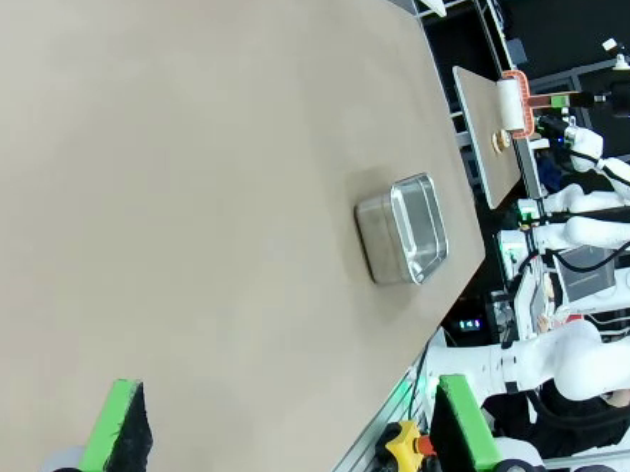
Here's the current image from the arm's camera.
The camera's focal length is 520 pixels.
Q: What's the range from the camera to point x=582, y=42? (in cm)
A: 405.7
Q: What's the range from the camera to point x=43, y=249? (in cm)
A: 27.2
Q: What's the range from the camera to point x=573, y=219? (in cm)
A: 196.1
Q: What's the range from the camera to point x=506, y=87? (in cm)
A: 96.9
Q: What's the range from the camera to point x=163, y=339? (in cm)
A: 33.8
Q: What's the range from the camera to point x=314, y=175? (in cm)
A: 56.4
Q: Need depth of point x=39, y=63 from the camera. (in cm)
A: 28.9
